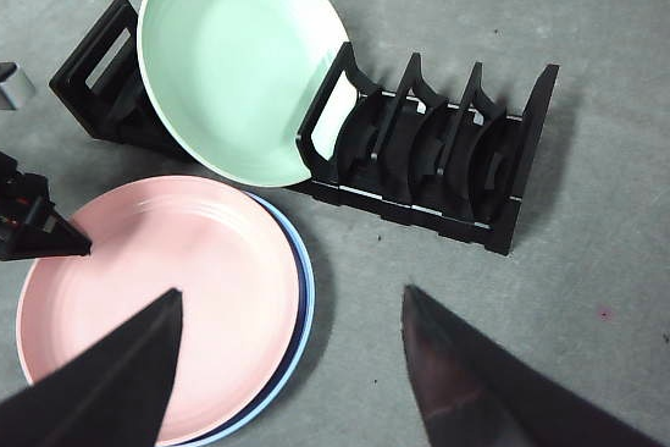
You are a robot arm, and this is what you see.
To place the top plate located at 243,37 at the rack located at 419,159, the robot would have to move it horizontally to the right in the image.
Increasing the gripper's distance from the pink plate located at 190,235 requires a lateral move to the right.
The way the rack located at 419,159 must go, vertically in the frame, to land at the pink plate located at 190,235 is down.
The top plate located at 243,37 is the target; the vertical direction the rack located at 419,159 needs to travel in the image is up.
